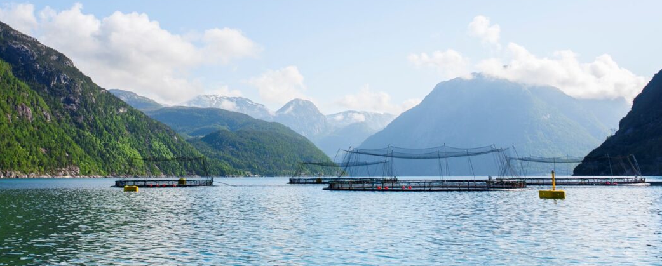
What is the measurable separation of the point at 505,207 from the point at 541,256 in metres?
36.1

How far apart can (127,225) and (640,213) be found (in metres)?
49.4

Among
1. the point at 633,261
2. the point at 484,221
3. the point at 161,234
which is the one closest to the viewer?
the point at 633,261

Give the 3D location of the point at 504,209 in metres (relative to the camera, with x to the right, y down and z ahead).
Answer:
(20.13, 8.86, 61.30)

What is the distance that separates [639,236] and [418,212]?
23930 millimetres

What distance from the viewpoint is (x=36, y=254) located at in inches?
1137

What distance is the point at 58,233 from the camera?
37.8 m

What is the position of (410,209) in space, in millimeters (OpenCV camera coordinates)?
(9500, 9117, 62825)

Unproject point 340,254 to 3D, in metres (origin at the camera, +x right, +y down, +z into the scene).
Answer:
(0.55, 6.85, 29.43)

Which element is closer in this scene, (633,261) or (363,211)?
(633,261)

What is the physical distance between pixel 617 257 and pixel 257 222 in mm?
29034

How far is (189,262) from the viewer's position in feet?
87.9

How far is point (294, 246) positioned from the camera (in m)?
32.5

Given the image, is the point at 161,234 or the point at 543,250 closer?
the point at 543,250

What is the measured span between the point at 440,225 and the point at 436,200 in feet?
117

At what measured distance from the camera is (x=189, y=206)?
69724mm

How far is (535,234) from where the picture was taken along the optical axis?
3744cm

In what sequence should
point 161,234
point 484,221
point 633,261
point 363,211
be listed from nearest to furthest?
point 633,261
point 161,234
point 484,221
point 363,211

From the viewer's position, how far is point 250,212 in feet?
192

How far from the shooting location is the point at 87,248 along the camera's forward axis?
3109 cm

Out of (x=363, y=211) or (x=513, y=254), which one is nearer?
(x=513, y=254)

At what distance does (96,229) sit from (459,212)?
1410 inches

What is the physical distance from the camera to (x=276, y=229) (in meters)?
41.8
